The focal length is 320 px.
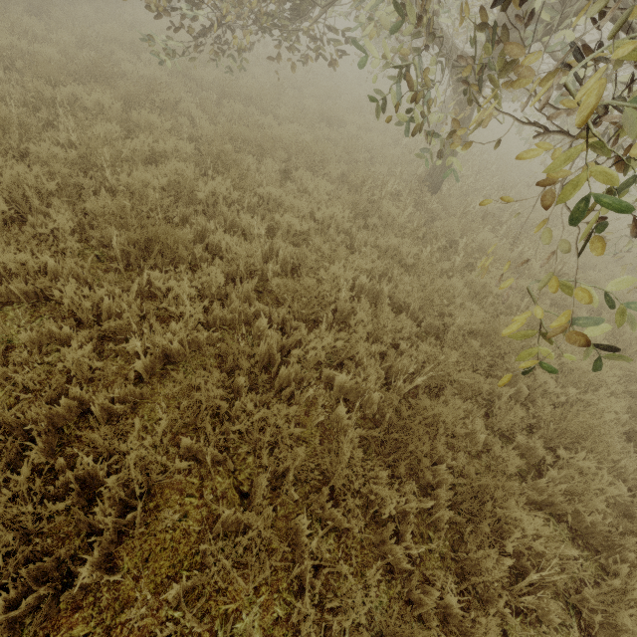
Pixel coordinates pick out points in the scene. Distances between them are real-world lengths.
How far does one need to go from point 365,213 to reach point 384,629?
5.90 metres

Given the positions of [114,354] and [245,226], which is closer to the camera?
[114,354]

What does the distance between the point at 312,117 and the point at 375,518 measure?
373 inches

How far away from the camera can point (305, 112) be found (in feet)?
31.5

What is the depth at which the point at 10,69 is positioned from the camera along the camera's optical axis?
255 inches

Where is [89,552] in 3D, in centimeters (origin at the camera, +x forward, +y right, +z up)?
(217, -156, -160)

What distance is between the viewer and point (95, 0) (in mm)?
11500

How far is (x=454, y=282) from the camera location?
497 centimetres

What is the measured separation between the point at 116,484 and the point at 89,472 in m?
0.38

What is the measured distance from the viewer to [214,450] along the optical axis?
283 centimetres

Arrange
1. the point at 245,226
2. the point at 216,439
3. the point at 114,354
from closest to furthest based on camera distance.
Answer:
the point at 216,439
the point at 114,354
the point at 245,226

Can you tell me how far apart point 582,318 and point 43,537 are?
3884mm

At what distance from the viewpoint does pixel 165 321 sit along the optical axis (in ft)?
11.8

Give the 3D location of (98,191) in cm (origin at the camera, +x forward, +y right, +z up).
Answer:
(467, -323, 186)

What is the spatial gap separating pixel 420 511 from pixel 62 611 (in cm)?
272

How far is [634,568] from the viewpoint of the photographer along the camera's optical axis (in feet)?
9.51

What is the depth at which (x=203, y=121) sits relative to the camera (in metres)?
6.68

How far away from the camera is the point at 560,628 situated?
2629mm

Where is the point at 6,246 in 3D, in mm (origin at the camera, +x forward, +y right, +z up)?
(3352, -3283, 759)

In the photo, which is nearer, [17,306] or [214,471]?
[214,471]

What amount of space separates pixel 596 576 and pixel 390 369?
2.65 metres

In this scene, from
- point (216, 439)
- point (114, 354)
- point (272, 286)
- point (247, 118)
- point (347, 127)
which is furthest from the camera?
point (347, 127)

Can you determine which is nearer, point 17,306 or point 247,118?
point 17,306
